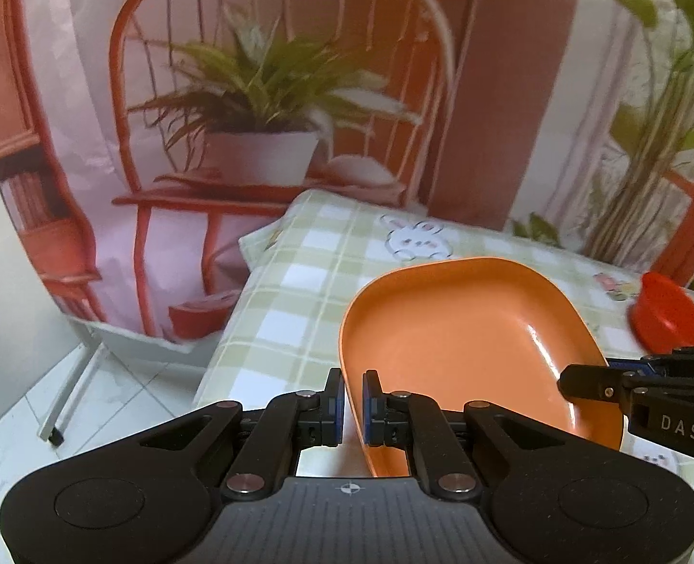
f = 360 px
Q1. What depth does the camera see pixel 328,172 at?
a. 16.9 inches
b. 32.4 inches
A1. a.

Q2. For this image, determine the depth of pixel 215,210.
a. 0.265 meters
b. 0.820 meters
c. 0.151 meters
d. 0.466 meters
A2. d.

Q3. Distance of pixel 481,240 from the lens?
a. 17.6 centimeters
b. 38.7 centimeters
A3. b.

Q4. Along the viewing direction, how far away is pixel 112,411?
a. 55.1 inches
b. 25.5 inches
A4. b.

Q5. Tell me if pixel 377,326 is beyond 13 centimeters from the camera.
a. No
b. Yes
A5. b.

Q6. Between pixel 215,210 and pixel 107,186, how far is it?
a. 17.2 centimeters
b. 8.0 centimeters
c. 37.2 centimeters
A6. a.

